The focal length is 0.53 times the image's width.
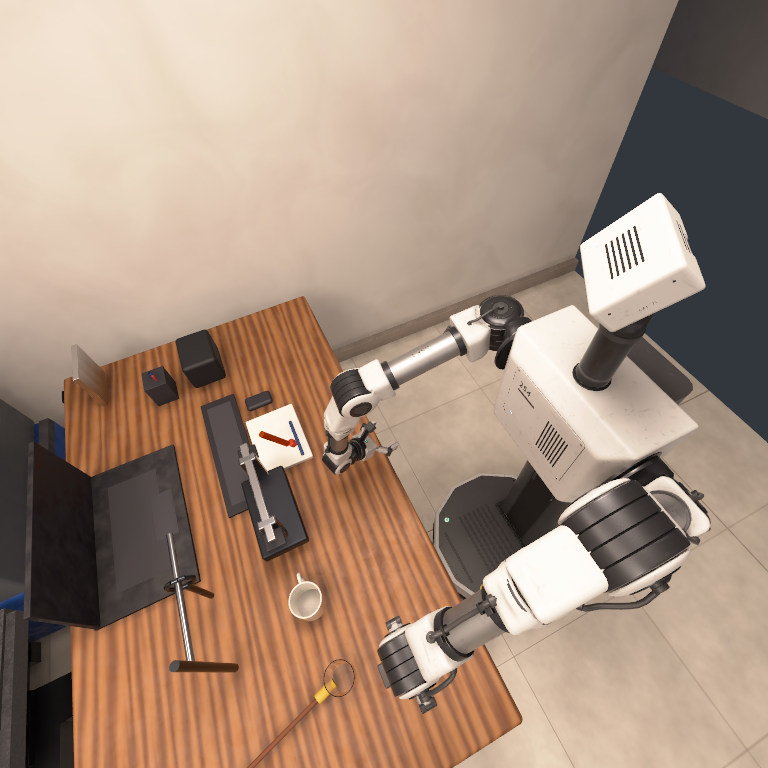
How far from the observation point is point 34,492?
3.753 ft

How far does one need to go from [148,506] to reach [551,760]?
1717 millimetres

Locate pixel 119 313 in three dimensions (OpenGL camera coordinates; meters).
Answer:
(-1.138, 0.303, -1.808)

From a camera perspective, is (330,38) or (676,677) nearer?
(330,38)

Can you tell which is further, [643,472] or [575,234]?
[575,234]

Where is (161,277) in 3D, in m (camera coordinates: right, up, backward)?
(-0.936, 0.448, -1.768)

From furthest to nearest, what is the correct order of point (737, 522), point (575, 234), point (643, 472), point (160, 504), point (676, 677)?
point (575, 234) → point (737, 522) → point (676, 677) → point (160, 504) → point (643, 472)

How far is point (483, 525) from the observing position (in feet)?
5.892

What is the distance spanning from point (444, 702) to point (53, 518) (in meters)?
1.168

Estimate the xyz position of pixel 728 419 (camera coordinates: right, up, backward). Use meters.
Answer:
(1.890, -0.195, -2.305)

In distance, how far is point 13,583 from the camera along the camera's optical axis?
1450 mm

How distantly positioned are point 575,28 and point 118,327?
231.3 centimetres

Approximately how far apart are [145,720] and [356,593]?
1.986 feet

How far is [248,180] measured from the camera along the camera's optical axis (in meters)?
1.626

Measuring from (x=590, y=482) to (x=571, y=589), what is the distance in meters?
0.442

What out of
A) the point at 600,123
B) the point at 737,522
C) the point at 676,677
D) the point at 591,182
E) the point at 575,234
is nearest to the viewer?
the point at 676,677

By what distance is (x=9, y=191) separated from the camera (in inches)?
52.60

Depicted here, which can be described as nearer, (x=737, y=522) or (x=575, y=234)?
(x=737, y=522)

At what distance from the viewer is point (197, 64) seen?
1.302 metres

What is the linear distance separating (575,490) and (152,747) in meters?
1.199

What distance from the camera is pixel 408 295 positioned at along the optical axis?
252.0 centimetres

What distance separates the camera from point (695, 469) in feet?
7.067

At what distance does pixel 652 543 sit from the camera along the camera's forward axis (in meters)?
0.383
